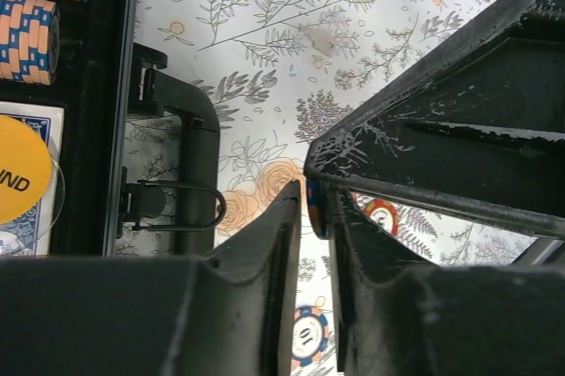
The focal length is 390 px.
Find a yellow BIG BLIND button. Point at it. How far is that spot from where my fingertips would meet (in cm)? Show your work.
Where the fingertips would meet: pixel (313, 193), depth ≈ 14.9 cm
Yellow BIG BLIND button: pixel (22, 164), depth ≈ 16.8 cm
Ahead = object depth − fingertip depth = 16.8 − 14.9 = 1.9 cm
Right of the fingertips ≈ -12.6 cm
Down from the fingertips ≈ -1.0 cm
Straight-line distance = √(ahead² + right² + down²) = √(1.9² + (-12.6)² + (-1.0)²) = 12.8 cm
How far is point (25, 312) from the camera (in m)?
0.031
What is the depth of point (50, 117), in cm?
18.6
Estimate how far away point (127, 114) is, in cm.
18.7
